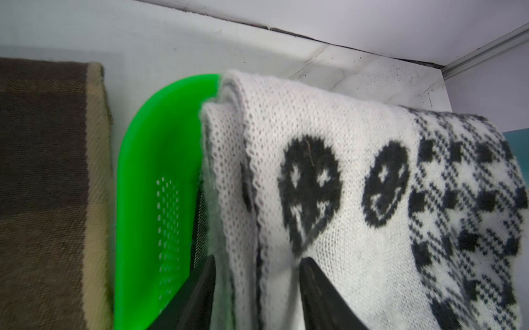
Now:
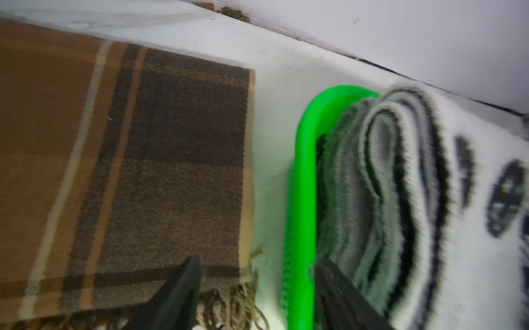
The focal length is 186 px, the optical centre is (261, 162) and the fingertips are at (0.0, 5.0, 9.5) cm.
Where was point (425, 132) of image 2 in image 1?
[242, 147]
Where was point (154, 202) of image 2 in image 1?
out of view
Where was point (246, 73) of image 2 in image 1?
[81, 70]
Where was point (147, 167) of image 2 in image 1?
out of view
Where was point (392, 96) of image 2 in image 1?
[223, 91]
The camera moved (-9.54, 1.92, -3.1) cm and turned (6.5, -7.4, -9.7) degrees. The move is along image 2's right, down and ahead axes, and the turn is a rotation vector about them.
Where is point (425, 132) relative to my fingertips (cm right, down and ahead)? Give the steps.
Same point in image 1: (242, 147)
Lens distortion: small
With the camera's turn undone = (242, 147) rotated by (-6.5, 7.4, 9.7) degrees = (267, 167)
Shift in x = 267 - 425 = -158 px
Pixels from centre = 267 - 261 = 6 px
Depth = (focal length × move right - pixels from centre × move ahead) / shift = (186 × (-9.54) - 6 × (-3.1)) / (-158) = (-1774.44 - (-18.6)) / (-158) = -1755.84 / (-158) = 11.1 cm
Right of the camera = (x - centre x) × depth / focal length = (425 - 261) × 11.1 / 186 = 9.8 cm
Down from the camera = (y - centre y) × depth / focal length = (132 - 162) × 11.1 / 186 = -1.8 cm
From the fingertips = (right, down, depth) - fingertips = (9.8, -1.8, 11.1) - (0.0, 5.0, 9.5) = (9.8, -6.8, 1.6) cm
Would closing now pinch that exact spot? no
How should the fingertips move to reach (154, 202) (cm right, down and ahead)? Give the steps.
Same point in image 1: out of view, so can't triangulate
Depth ≈ 15.4 cm
Right of the camera ≈ -8.9 cm
Down from the camera ≈ 3.1 cm
From the fingertips = (right, down, depth) - fingertips = (-8.9, 3.1, 15.4) - (0.0, 5.0, 9.5) = (-8.9, -1.9, 5.9) cm
Would closing now pinch that exact spot? no
